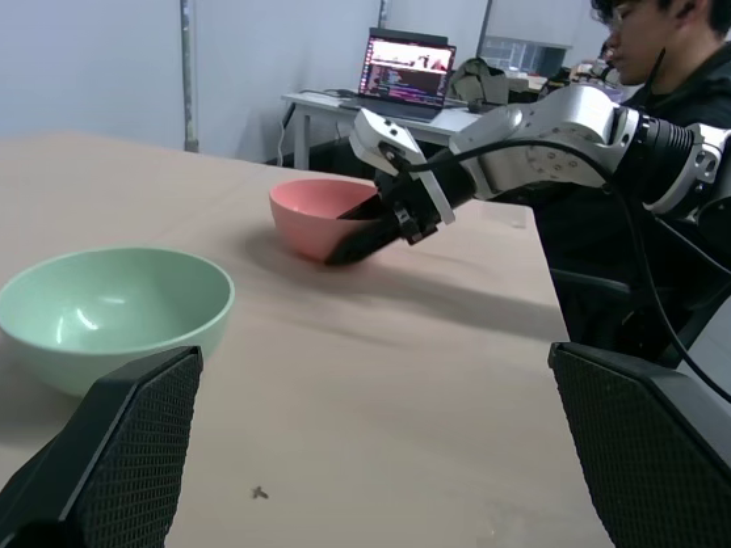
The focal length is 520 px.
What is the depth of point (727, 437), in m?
0.064
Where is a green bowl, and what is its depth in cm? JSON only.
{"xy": [114, 311], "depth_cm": 35.5}
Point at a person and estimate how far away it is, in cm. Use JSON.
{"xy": [669, 79], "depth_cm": 89.3}
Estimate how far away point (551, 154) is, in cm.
38.5
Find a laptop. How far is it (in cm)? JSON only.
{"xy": [407, 68], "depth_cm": 156.1}
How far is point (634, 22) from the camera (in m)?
0.885
